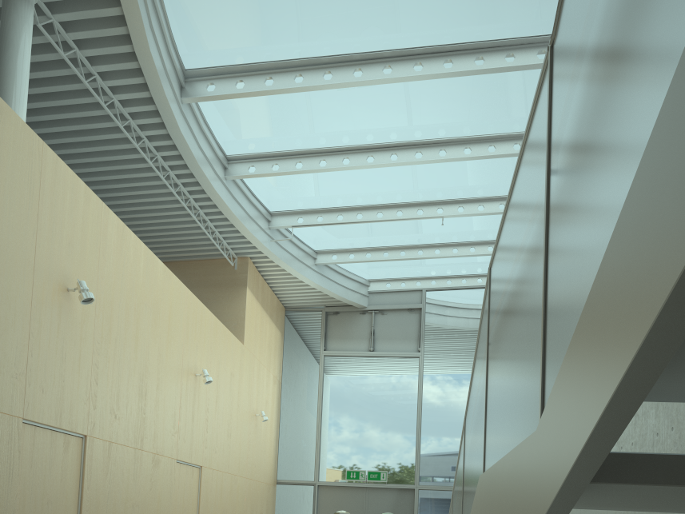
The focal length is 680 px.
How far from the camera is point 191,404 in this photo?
8.29 meters

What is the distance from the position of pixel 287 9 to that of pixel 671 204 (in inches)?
261

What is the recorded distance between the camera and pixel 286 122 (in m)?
8.79

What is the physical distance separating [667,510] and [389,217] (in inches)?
331

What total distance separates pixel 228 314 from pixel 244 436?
1.94m

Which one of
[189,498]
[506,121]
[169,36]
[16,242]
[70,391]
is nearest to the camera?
[16,242]

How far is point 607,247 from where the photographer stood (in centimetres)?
111

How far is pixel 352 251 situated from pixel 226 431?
4289mm

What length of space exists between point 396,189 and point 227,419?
13.4ft

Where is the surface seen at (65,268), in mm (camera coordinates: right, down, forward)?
(-2195, 96, 5647)

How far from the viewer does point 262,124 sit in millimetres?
8810

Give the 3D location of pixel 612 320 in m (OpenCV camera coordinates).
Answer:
(0.40, 0.09, 1.03)

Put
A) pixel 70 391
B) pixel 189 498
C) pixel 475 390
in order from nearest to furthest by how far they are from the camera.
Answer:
pixel 475 390, pixel 70 391, pixel 189 498

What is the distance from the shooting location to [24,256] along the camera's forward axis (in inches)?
201

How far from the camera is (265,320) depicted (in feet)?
40.7

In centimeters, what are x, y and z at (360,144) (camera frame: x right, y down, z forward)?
(22, -131, 928)

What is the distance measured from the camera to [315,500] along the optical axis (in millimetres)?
12635

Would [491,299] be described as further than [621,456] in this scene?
Yes

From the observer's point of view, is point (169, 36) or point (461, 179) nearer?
point (169, 36)

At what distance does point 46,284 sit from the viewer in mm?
5346

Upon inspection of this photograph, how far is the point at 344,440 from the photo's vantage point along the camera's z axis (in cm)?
1305

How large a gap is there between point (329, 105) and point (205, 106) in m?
1.37

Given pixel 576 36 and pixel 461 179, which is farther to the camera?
pixel 461 179
